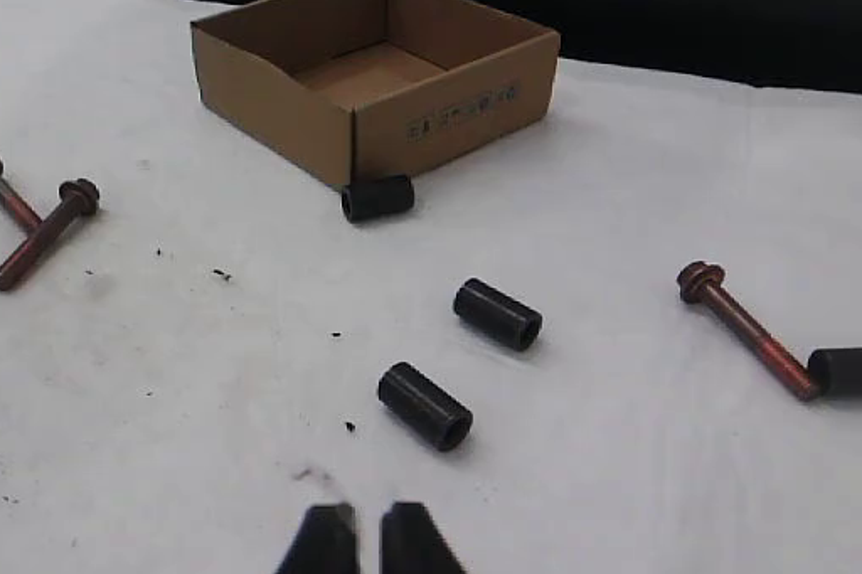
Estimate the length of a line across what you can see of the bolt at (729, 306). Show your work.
True size ≈ 6.2 cm
Opposite edges: (685, 269), (807, 372)
Size in pixels = √((807 − 685)² + (372 − 269)²) = 160 px
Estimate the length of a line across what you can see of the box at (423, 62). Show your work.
True size ≈ 18.5 cm
Opposite edges: (226, 119), (545, 28)
Size in pixels = √((545 − 226)² + (119 − 28)²) = 332 px
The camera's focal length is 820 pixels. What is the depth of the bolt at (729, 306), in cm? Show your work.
Distance from the camera = focal length × true size ÷ size in pixels = 820 × 6.2 ÷ 160 = 31.8 cm
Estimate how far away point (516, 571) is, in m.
0.26
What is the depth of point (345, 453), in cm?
28.8
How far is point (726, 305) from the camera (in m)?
0.34
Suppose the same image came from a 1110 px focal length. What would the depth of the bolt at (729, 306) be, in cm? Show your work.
Distance from the camera = focal length × true size ÷ size in pixels = 1110 × 6.2 ÷ 160 = 43.0 cm
